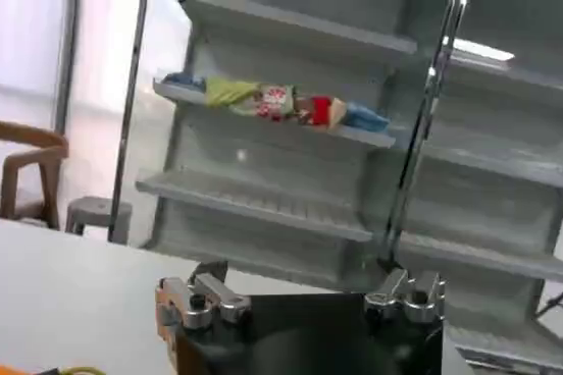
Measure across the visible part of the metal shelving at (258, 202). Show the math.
Physical span: about 87.0 cm
Endpoints: (150, 177), (363, 226)
Span in the image = sqrt((363 - 150)^2 + (226 - 177)^2) = 219 px
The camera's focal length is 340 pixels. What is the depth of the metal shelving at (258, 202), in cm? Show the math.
Distance from the camera = focal length * physical span / span in the image = 340 * 87.0 / 219 = 135.1 cm
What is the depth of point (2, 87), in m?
1.81
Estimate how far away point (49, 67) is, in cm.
177.7
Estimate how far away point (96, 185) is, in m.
1.87
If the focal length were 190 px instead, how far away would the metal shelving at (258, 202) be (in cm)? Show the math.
Distance from the camera = focal length * physical span / span in the image = 190 * 87.0 / 219 = 75.5 cm
